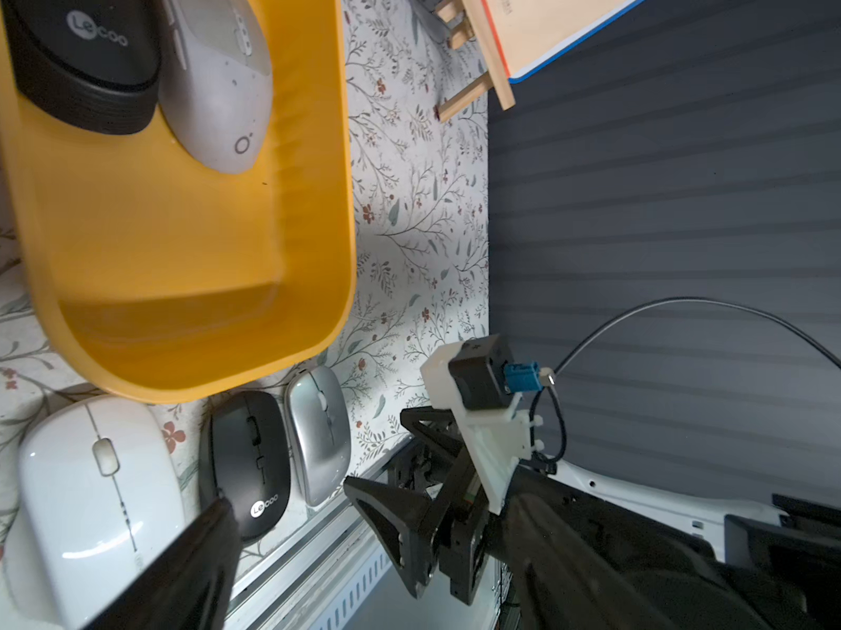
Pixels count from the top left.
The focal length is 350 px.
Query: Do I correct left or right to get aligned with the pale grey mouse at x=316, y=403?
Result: left
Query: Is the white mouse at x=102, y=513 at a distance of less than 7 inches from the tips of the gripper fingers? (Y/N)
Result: Y
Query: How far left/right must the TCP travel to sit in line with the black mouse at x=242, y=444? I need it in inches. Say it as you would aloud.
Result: left by three inches
